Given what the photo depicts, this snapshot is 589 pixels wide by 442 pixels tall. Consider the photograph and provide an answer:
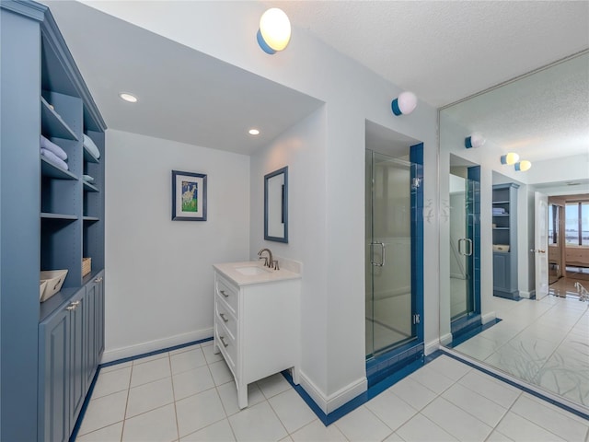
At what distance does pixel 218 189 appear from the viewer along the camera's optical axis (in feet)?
8.75

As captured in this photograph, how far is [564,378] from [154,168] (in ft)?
13.7

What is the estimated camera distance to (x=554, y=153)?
2.22 metres

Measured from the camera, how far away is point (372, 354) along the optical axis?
206cm

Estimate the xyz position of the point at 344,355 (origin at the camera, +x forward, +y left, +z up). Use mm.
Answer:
(1672, -381, -1025)

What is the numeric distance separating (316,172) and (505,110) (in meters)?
2.17

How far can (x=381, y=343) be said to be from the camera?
216 centimetres

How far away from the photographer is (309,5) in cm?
131

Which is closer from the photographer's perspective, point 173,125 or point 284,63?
point 284,63

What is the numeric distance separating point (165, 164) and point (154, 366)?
6.53 ft

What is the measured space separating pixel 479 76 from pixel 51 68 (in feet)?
10.1

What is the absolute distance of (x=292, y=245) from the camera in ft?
6.50

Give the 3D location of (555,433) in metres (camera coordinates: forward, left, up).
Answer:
(1.42, -1.68, -1.37)

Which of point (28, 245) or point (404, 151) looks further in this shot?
point (404, 151)

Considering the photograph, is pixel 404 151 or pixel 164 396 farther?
pixel 404 151

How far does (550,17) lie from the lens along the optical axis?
1360 millimetres

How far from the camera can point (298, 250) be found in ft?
6.22

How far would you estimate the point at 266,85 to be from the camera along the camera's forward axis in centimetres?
142

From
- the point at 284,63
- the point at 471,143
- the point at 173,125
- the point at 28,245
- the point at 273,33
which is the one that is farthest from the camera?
the point at 471,143

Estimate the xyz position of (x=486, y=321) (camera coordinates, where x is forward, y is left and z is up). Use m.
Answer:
(2.57, -2.24, -1.18)

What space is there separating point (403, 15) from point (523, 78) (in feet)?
4.70

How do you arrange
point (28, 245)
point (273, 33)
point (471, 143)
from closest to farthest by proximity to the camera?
point (28, 245), point (273, 33), point (471, 143)

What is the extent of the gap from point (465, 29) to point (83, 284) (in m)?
3.11
